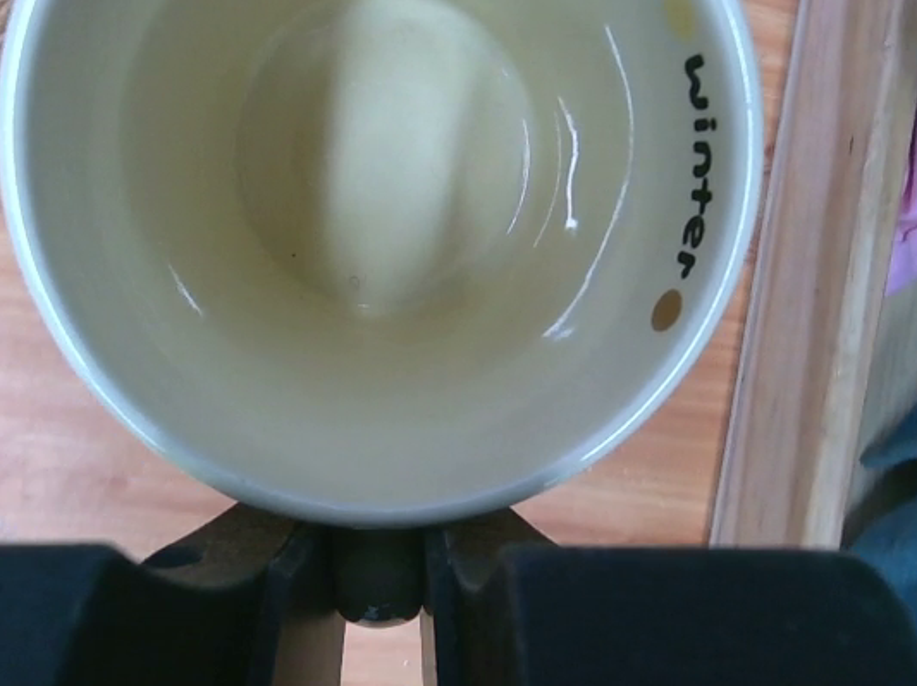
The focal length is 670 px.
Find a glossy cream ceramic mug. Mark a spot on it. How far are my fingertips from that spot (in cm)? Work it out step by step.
Where the fingertips would meet: pixel (385, 434), depth ≈ 14.9 cm
Glossy cream ceramic mug: pixel (379, 217), depth ≈ 15.0 cm
Ahead = object depth - fingertip depth = 15.0 - 14.9 = 0.1 cm
Right of the fingertips ≈ -0.2 cm
Down from the fingertips ≈ -4.8 cm
Straight-line distance = sqrt(ahead^2 + right^2 + down^2) = sqrt(0.1^2 + (-0.2)^2 + (-4.8)^2) = 4.8 cm
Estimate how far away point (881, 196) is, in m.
0.23
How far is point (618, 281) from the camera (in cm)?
9.3
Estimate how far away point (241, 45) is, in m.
0.12
